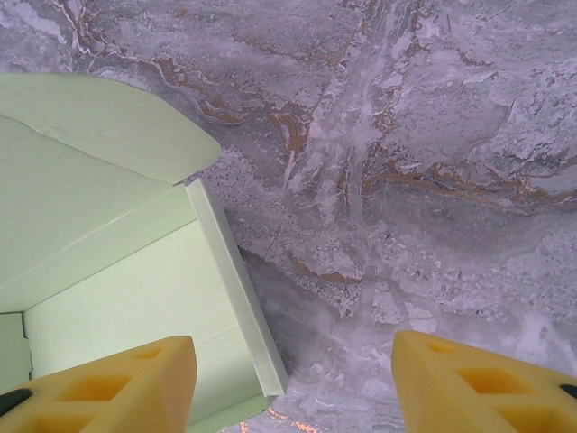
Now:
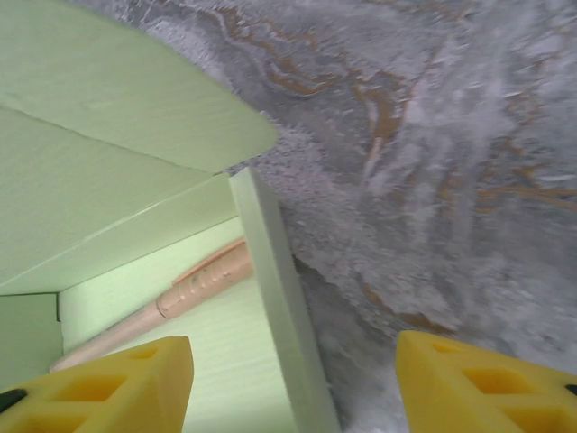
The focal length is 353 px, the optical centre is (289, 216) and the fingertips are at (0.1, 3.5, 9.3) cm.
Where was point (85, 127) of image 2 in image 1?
[96, 148]
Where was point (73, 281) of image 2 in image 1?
[40, 298]
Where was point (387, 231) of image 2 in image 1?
[306, 217]
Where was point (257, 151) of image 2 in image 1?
[205, 163]
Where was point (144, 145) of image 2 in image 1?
[130, 160]
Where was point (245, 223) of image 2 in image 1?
[203, 225]
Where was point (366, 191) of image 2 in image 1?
[287, 190]
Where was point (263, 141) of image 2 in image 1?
[210, 155]
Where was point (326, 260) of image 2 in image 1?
[264, 245]
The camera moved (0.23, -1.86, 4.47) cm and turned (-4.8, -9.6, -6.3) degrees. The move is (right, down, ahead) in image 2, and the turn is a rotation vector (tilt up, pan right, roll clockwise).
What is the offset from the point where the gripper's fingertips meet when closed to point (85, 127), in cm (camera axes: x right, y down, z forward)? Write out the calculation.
Match in image 1: (96, 148)
Lens distortion: small
Corrected for the turn = (96, 148) rotated by (4.8, 9.6, 6.3) degrees = (173, 106)
Disparity in x = 173 - 85 = 88 px
Pixels from centre = 173 - 289 = -116 px
Depth = (focal length × move right - pixels from centre × move ahead) / disparity = (353 × 0.23 - (-116) × 4.47) / 88 = (81.19 - (-518.52)) / 88 = 599.71 / 88 = 6.8 cm
Right of the camera = (x - centre x) × depth / focal length = (85 - 289) × 6.8 / 353 = -3.9 cm
Down from the camera = (y - centre y) × depth / focal length = (127 - 216) × 6.8 / 353 = -1.7 cm
Offset = (right, down, depth) - fingertips = (-3.9, -1.7, 6.8) - (0.1, 3.5, 9.3) = (-4.0, -5.2, -2.5) cm
Between the fingers? no
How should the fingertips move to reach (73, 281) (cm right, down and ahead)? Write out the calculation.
Match in image 1: (40, 298)
Lens distortion: small
Corrected for the turn = (40, 298) rotated by (4.8, 9.6, 6.3) degrees = (117, 239)
Disparity in x = 117 - 73 = 44 px
Pixels from centre = 117 - 289 = -172 px
Depth = (focal length × move right - pixels from centre × move ahead) / disparity = (353 × 0.23 - (-172) × 4.47) / 44 = (81.19 - (-768.84)) / 44 = 850.03 / 44 = 19.3 cm
Right of the camera ≈ -12.0 cm
Down from the camera ≈ 3.6 cm
Offset = (right, down, depth) - fingertips = (-12.0, 3.6, 19.3) - (0.1, 3.5, 9.3) = (-12.1, 0.1, 10.0) cm
Between the fingers? no
